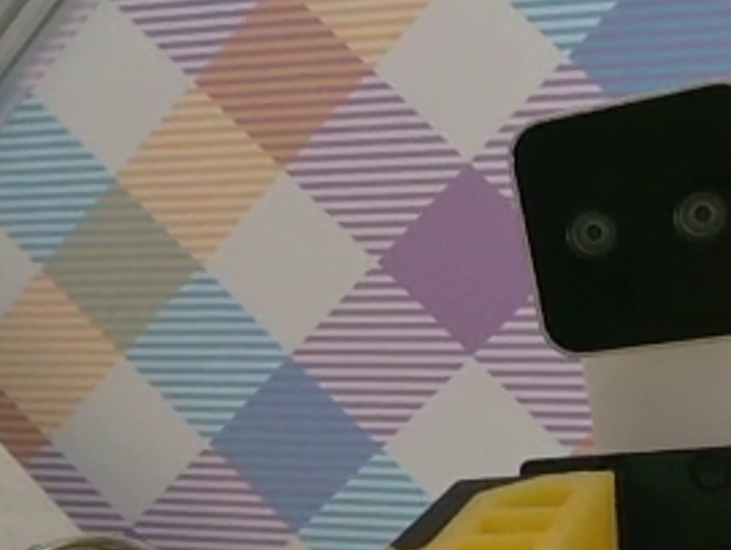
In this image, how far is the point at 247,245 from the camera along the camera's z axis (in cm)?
72.6

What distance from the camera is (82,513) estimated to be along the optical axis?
0.760m

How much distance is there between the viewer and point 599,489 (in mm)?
153

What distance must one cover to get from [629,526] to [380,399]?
53.7 cm

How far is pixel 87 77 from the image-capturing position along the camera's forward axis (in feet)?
2.454

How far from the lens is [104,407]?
2.488 feet

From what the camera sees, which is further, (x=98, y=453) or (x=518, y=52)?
(x=98, y=453)

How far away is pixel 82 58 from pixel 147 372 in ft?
0.732

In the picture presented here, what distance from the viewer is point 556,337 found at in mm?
190

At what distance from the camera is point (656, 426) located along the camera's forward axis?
188mm

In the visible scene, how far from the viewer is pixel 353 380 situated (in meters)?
0.713

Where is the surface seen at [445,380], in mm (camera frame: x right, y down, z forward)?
(53, 70, 697)

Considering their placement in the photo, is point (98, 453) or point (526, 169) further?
point (98, 453)

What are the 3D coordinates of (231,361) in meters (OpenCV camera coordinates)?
(-0.092, 0.060, 0.733)

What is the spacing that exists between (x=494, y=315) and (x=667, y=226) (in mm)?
510

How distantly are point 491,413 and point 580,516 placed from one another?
0.553m

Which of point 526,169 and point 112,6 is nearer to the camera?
point 526,169

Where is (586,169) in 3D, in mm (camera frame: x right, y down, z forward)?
(38, -18, 183)

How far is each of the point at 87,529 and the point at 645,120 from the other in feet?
2.188

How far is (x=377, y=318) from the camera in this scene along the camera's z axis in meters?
0.706

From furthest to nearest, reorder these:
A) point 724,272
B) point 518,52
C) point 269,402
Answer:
point 269,402 → point 518,52 → point 724,272

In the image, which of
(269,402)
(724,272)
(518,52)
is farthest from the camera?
(269,402)

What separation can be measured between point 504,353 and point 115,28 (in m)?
0.346
